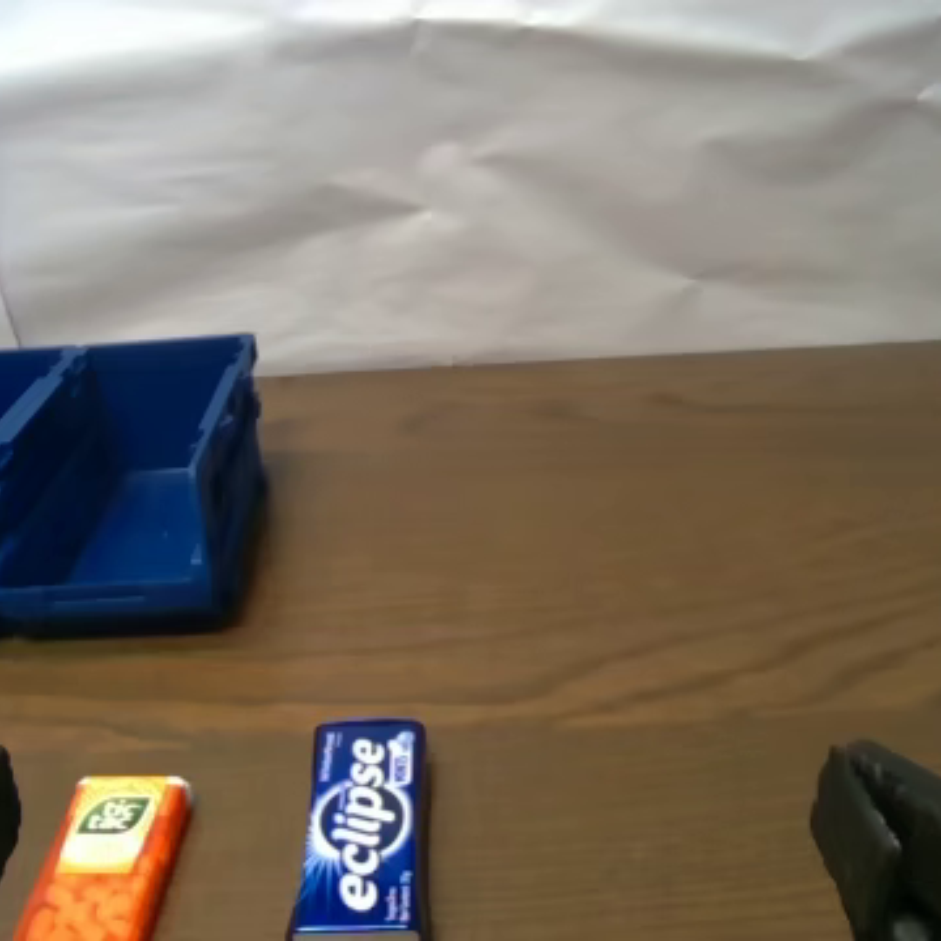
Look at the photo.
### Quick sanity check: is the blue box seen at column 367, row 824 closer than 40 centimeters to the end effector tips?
Yes.

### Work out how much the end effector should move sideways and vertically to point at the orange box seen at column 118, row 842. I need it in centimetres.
Aiming the tool tip at the orange box seen at column 118, row 842 without moving forward requires 9.9 centimeters to the left and 15.5 centimeters down.

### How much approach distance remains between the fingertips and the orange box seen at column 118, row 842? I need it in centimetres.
In the pointing direction, the distance still to close between the jaws and the orange box seen at column 118, row 842 is 10.7 centimeters.

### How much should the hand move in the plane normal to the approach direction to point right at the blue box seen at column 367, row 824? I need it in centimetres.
To center the blue box seen at column 367, row 824 on the tool axis, the gripper moves 2.1 centimeters to the left and 14.6 centimeters down.

